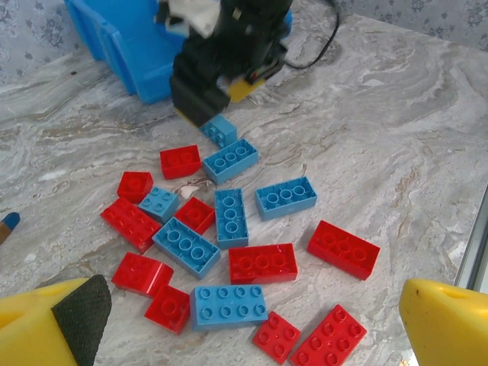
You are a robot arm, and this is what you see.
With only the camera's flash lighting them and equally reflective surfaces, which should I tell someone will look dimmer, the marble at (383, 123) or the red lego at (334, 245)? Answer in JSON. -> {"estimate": "the marble"}
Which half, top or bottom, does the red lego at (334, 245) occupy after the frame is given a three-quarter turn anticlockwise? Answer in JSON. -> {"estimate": "bottom"}
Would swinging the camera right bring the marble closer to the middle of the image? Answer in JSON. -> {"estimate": "yes"}
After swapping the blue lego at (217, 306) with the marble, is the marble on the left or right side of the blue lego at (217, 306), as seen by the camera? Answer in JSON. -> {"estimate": "left"}
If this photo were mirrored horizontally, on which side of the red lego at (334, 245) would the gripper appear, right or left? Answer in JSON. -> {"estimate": "right"}
